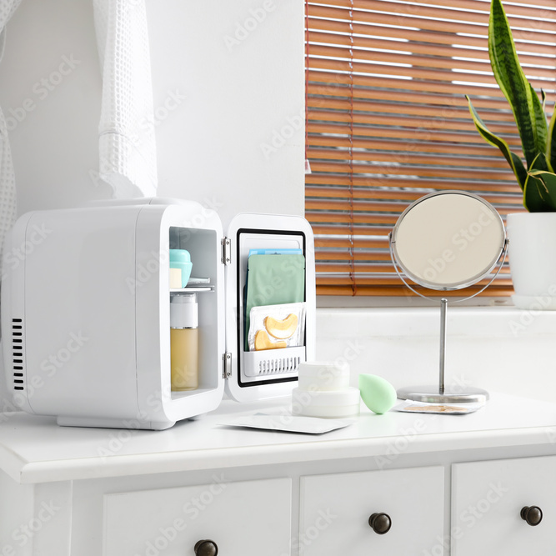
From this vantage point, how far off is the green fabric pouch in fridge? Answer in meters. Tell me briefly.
The depth is 1.60 m.
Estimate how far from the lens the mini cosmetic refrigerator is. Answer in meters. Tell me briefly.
The depth is 1.38 m.
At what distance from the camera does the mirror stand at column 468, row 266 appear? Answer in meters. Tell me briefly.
1.69 m from the camera.
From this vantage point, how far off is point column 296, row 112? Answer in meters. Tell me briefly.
1.78 m, roughly.
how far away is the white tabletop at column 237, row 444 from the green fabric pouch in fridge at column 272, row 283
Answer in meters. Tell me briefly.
They're about 0.33 m apart.
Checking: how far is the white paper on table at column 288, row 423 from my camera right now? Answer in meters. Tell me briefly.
Close to 1.42 m.
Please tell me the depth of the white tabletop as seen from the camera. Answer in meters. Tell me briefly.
Its depth is about 1.33 m.
